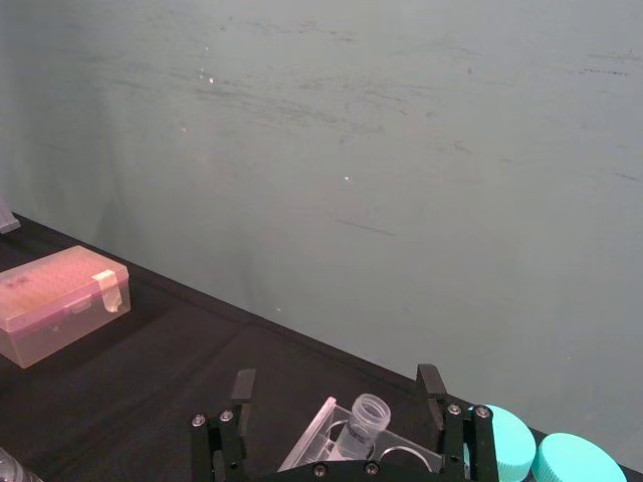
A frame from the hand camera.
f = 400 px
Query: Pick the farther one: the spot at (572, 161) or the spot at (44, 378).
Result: the spot at (572, 161)
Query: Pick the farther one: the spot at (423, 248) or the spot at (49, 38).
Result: the spot at (49, 38)
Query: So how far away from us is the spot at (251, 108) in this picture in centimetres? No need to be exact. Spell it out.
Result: seventy-five centimetres
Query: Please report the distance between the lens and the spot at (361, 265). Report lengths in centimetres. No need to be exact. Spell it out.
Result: seventy-eight centimetres
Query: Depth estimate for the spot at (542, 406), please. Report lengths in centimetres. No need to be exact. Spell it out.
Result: seventy-one centimetres
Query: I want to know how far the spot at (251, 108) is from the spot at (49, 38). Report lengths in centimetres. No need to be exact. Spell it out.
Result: fifty-seven centimetres
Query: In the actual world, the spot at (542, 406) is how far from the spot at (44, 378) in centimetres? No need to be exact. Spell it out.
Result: seventy-seven centimetres
